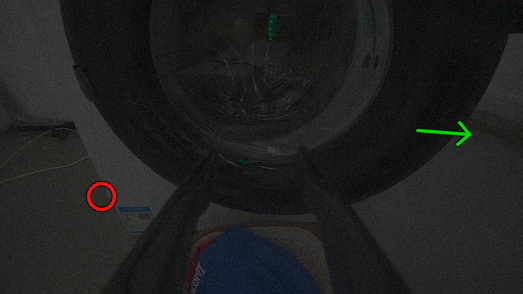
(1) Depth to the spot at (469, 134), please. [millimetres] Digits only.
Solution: 1188
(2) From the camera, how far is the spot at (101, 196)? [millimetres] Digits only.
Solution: 657
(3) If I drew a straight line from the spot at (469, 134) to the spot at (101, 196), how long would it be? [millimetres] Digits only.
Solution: 1938
